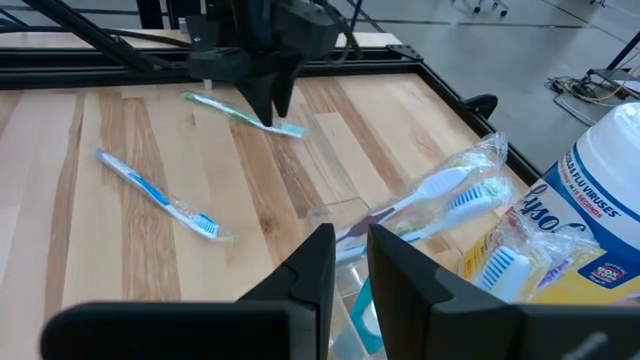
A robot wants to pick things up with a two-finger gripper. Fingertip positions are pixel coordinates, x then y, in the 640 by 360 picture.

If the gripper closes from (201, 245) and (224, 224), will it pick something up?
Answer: Yes

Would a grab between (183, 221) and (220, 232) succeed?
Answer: No

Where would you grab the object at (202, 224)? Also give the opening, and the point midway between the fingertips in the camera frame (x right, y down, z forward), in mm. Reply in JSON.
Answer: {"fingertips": [[186, 239], [216, 215]], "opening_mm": 40, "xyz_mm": [-122, 47, 336]}

